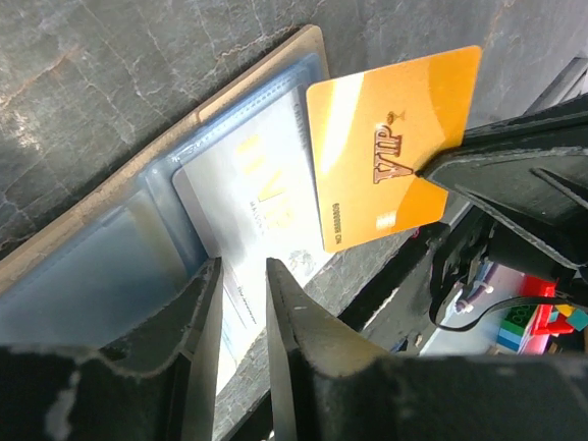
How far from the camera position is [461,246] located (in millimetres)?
365

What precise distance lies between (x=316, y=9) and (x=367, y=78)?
0.04m

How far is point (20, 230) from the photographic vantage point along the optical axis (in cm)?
9.7

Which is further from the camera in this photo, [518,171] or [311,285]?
[311,285]

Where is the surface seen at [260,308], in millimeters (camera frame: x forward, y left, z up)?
(173, 14, -34)

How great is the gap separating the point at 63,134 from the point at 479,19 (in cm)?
25.2

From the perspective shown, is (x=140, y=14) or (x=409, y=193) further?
(x=409, y=193)

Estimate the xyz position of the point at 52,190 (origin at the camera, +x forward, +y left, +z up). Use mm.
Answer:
(100, 58, 7)

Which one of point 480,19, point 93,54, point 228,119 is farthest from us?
point 480,19

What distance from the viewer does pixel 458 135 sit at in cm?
16.6

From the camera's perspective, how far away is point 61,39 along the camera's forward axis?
0.297ft

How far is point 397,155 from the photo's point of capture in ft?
0.54

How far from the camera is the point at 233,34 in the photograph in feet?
0.42

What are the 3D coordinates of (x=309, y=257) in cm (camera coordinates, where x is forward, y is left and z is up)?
(18.7, -0.6, -1.5)

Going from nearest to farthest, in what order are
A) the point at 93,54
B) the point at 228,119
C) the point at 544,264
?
1. the point at 93,54
2. the point at 228,119
3. the point at 544,264

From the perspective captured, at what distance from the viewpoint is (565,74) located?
0.51m

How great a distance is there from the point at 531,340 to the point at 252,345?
0.80 m

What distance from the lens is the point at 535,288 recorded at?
2.416 feet

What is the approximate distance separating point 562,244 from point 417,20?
0.12 meters

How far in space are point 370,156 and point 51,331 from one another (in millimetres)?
116

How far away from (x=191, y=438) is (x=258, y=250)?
7.7cm

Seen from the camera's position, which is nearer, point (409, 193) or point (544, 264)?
point (409, 193)

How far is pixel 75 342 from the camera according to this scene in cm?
11.3
